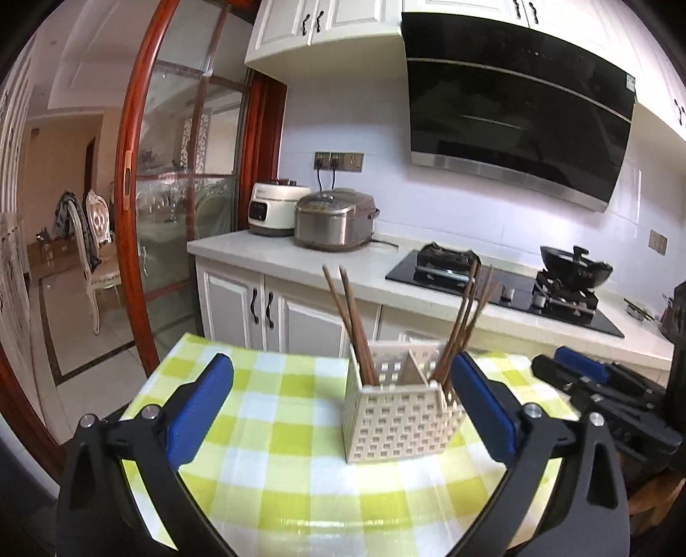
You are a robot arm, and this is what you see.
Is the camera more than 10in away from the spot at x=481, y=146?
Yes.
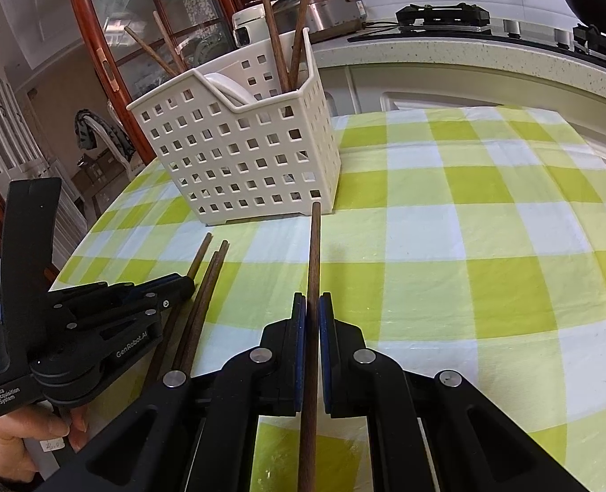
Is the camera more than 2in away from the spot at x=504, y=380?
Yes.
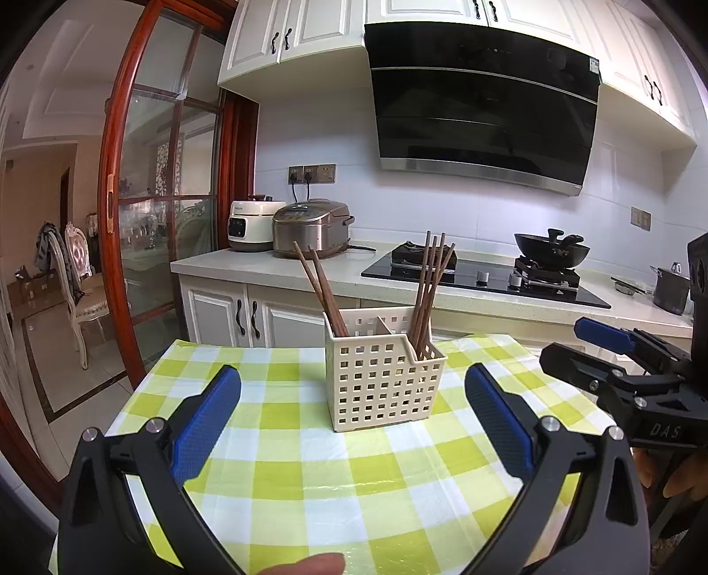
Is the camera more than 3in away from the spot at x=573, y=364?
Yes.
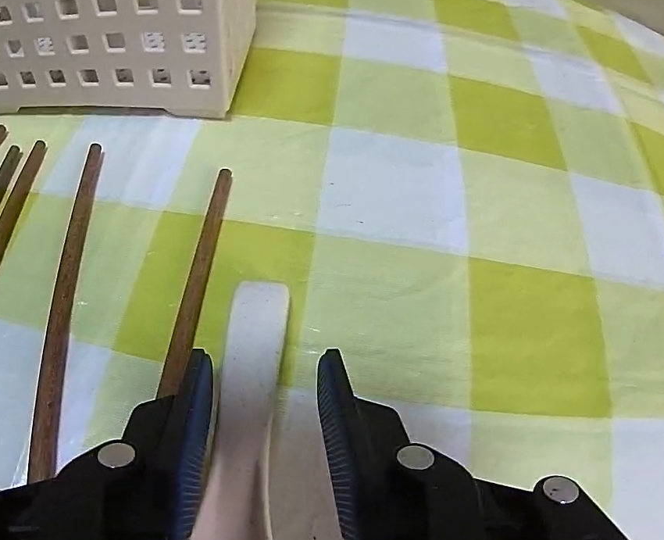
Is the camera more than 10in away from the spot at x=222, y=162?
No.
